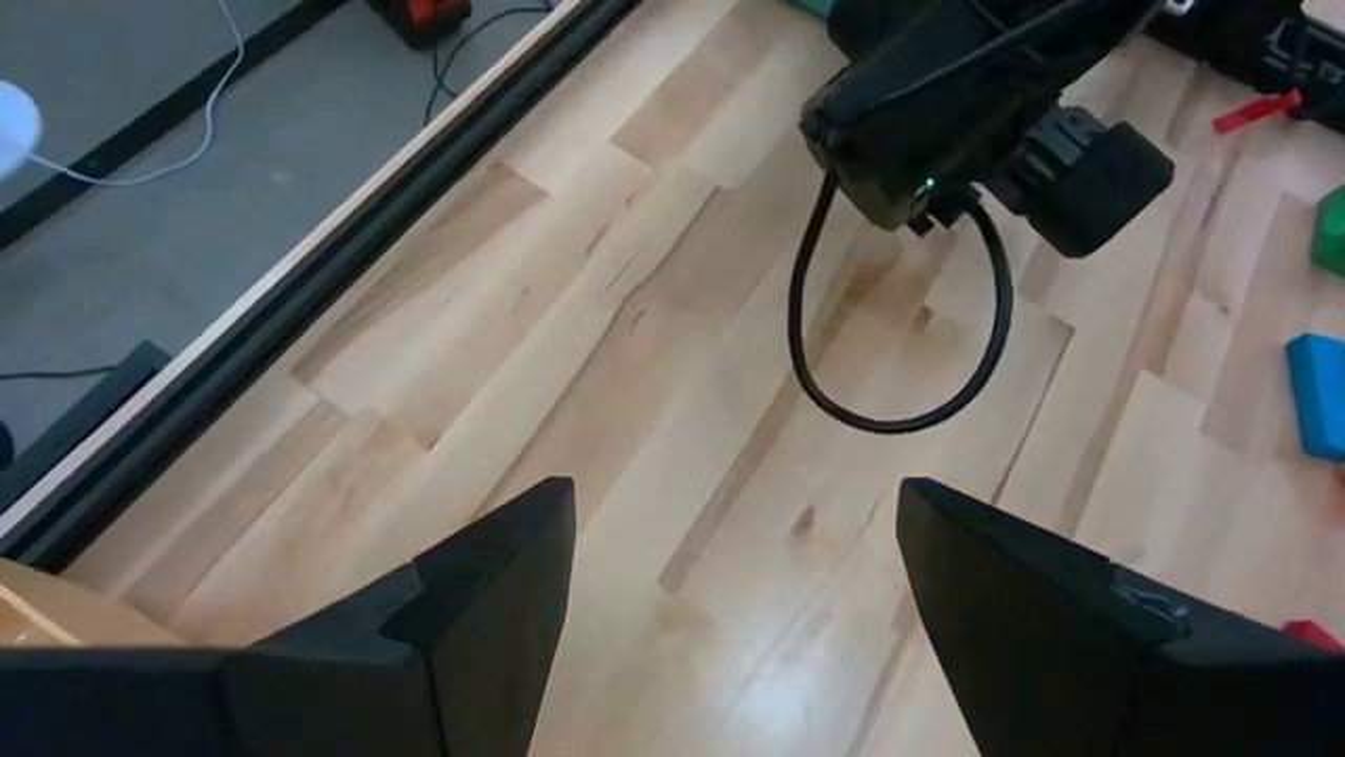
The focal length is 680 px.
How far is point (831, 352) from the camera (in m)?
0.392
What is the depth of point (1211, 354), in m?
0.418
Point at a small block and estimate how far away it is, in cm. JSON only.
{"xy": [1310, 345], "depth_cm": 40.9}
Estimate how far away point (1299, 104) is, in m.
0.497
